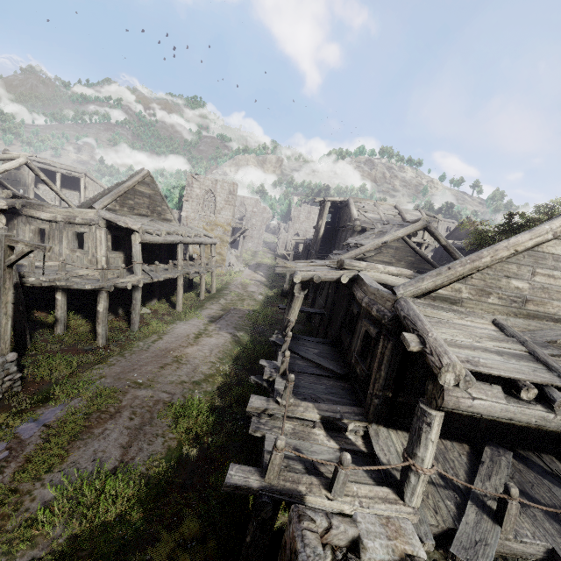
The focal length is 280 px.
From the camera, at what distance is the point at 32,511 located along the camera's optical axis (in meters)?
5.30

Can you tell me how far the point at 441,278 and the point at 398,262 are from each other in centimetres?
1461

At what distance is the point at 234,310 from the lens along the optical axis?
21391mm

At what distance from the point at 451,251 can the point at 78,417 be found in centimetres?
1786

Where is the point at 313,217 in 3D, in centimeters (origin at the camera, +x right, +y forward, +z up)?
(686, 5853, 1308)

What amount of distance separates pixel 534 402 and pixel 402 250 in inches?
664

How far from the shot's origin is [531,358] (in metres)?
5.36

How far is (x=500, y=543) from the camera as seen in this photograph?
15.3 feet

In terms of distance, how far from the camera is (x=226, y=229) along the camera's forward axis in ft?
114

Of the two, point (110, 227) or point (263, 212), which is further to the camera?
point (263, 212)

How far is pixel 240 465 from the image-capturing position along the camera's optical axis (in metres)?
5.09

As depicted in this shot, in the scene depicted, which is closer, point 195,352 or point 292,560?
point 292,560

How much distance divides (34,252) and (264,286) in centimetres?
2080

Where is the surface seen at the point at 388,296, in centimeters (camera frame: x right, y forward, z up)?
(281, 729, -42)

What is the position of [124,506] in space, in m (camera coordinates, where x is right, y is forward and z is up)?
(-3.08, 5.53, -4.45)

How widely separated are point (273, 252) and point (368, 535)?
189ft

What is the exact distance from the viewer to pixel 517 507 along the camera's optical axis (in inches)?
184

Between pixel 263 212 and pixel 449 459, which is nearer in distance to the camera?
pixel 449 459

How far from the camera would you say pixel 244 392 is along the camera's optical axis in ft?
33.9

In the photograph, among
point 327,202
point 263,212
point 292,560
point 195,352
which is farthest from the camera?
point 263,212

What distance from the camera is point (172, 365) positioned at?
38.2ft

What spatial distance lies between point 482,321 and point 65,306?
16004 mm

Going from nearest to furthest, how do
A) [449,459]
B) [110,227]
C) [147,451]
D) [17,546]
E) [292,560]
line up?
[292,560] < [17,546] < [449,459] < [147,451] < [110,227]
